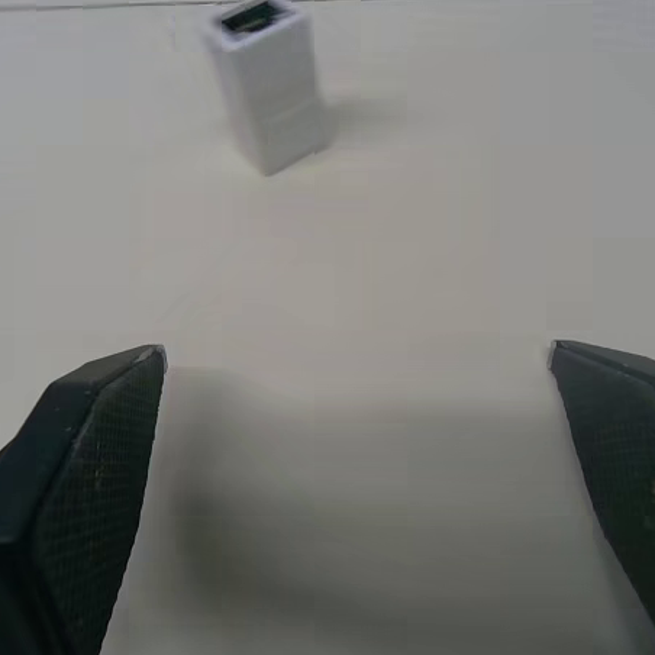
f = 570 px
What's the biggest dimension of the white coupler seen at [268, 78]?
(A) 2 centimeters (B) 4 centimeters
B
Looking at the picture, what's the actual width of the white coupler seen at [268, 78]? A rough figure will do.
2 centimeters
What's the camera depth reading for the white coupler seen at [268, 78]?
(A) 6 centimeters (B) 25 centimeters (C) 52 centimeters (D) 12 centimeters
D
